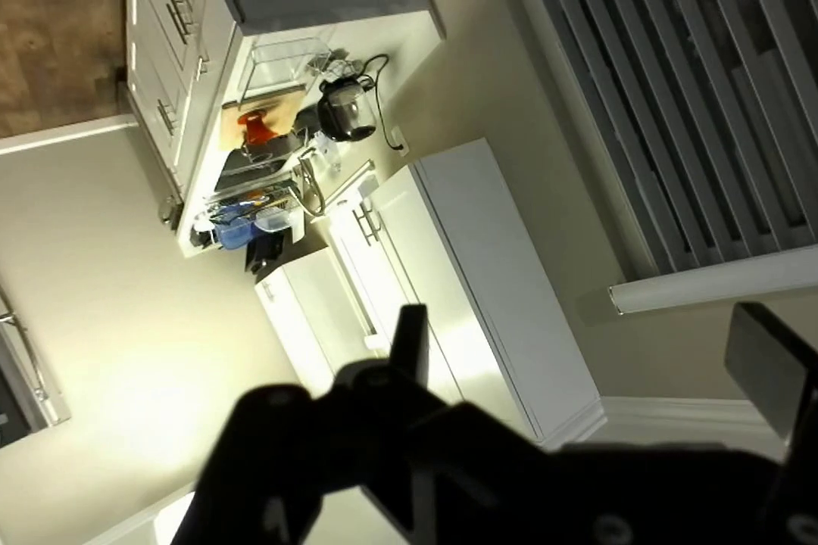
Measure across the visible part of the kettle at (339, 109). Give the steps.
Real size ≈ 23.3 cm
Edge pixels: (317, 110), (371, 108)
Apparent size = √((371 - 317)² + (110 - 108)²) = 54 px
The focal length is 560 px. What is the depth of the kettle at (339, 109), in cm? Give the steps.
Distance = focal length · real size / apparent size = 560 · 23.3 / 54 = 241.6 cm
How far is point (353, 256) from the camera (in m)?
2.48
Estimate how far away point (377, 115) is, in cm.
252.5
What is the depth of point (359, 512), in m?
2.18
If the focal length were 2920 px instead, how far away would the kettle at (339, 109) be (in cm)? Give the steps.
Distance = focal length · real size / apparent size = 2920 · 23.3 / 54 = 1259.9 cm
